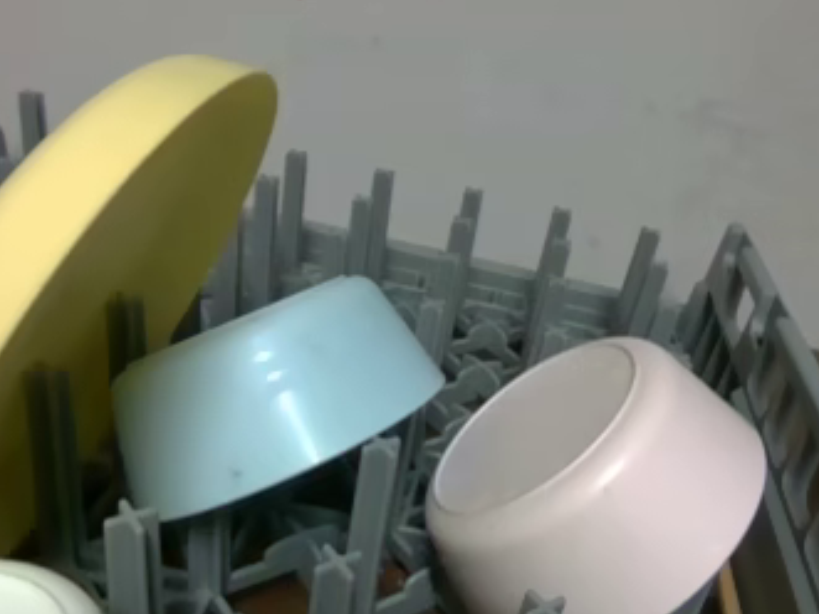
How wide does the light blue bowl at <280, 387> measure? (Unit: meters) 0.05
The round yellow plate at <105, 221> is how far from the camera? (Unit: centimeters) 16
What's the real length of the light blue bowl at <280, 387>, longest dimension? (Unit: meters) 0.10
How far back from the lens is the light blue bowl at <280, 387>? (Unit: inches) 9
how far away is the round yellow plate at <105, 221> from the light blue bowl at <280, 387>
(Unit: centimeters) 8
